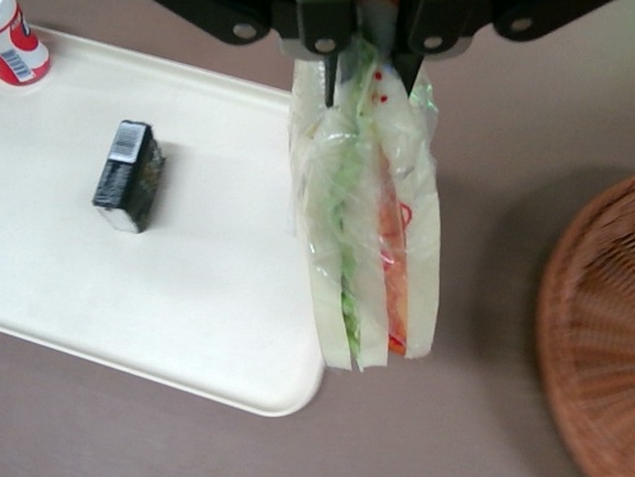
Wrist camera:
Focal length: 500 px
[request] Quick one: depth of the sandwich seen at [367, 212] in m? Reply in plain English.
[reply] In this image, the depth of the sandwich seen at [367, 212] is roughly 0.144 m.
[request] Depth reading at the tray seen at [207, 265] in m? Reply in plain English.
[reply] The tray seen at [207, 265] has a depth from the camera of 0.403 m.
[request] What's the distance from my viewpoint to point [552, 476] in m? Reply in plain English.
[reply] The estimated depth of point [552, 476] from the camera is 0.363 m.
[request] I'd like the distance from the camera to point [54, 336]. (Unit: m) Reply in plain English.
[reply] The distance from the camera to point [54, 336] is 0.378 m.
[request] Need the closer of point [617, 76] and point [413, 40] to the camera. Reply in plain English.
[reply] Of point [617, 76] and point [413, 40], the lower depth value goes to point [413, 40].
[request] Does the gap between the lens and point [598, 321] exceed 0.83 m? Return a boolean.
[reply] False
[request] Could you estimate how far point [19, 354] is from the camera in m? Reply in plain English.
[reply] Seen from the camera, point [19, 354] lies at a depth of 0.372 m.
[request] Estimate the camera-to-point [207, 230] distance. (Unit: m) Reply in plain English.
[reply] The distance between the lens and point [207, 230] is 0.413 m.
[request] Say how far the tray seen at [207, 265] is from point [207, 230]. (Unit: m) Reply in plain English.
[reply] The straight-line distance between the tray seen at [207, 265] and point [207, 230] is 0.030 m.
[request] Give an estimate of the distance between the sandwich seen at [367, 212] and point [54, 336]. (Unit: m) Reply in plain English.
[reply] A string stretched from the sandwich seen at [367, 212] to point [54, 336] would measure 0.331 m.
